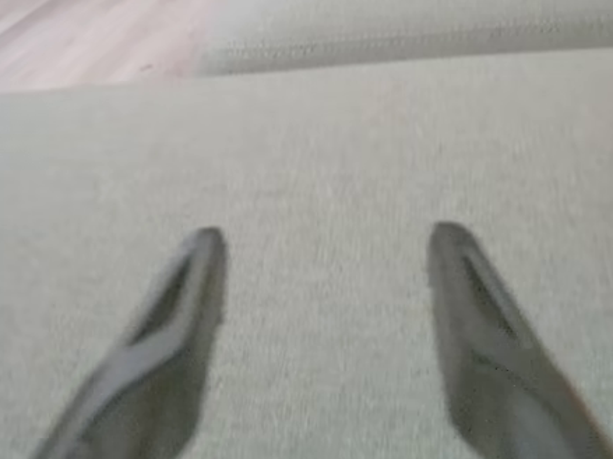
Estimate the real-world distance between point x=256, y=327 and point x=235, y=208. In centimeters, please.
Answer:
Roughly 7.6 centimeters.
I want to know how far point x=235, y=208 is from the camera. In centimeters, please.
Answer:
Roughly 30.7 centimeters.
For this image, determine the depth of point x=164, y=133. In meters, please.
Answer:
Roughly 0.382 meters.
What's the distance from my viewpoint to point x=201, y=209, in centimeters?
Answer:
Roughly 30.9 centimeters.
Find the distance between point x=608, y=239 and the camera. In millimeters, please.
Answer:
Roughly 256 millimeters.
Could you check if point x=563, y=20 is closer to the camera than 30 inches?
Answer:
Yes.
